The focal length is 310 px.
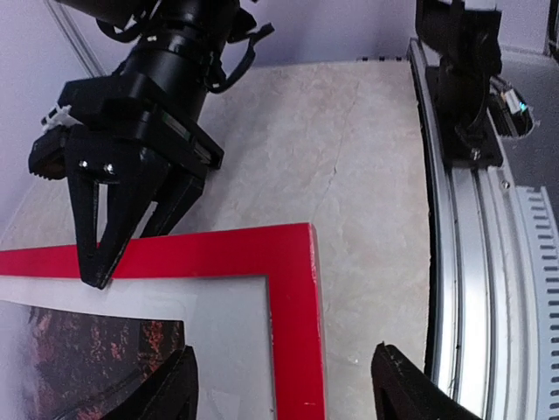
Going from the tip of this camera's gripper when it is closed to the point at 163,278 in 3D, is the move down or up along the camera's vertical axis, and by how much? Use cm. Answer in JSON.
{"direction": "up", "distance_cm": 1.9}

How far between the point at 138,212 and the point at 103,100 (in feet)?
0.189

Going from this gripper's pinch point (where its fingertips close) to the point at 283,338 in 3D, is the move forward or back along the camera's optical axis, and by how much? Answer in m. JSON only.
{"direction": "forward", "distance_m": 0.021}

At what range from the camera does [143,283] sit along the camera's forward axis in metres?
0.137

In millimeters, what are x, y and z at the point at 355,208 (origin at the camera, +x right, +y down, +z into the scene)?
(72, -2, 288)

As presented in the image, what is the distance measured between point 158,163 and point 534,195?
13.01 inches

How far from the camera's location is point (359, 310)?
0.231 m

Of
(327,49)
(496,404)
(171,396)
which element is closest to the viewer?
(171,396)

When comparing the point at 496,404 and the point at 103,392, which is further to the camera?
the point at 496,404

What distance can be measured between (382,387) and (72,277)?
167 millimetres

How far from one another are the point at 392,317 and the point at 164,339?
170mm

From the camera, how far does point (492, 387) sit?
164mm

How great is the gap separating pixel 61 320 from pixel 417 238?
0.277 m

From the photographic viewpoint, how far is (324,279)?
0.834 ft

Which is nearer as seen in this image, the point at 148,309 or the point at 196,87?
the point at 148,309

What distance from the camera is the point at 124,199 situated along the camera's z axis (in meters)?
0.138

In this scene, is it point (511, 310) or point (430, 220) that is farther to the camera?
point (430, 220)

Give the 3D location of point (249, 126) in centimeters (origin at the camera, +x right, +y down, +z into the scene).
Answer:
(-4.2, -11.3, 40.4)

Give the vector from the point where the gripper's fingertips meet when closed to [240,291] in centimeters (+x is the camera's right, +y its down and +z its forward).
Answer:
(-1.8, -1.7, 3.0)

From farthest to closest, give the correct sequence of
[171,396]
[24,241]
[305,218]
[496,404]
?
[24,241]
[305,218]
[496,404]
[171,396]

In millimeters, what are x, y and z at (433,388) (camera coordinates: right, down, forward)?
(39, 45, 62)

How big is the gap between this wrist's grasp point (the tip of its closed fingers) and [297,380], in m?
0.023

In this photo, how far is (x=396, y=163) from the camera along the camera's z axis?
30.8 cm

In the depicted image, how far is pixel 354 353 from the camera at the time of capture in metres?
0.212

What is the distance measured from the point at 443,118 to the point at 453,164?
69 mm

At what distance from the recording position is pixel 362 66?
438 mm

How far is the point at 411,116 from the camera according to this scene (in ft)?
1.128
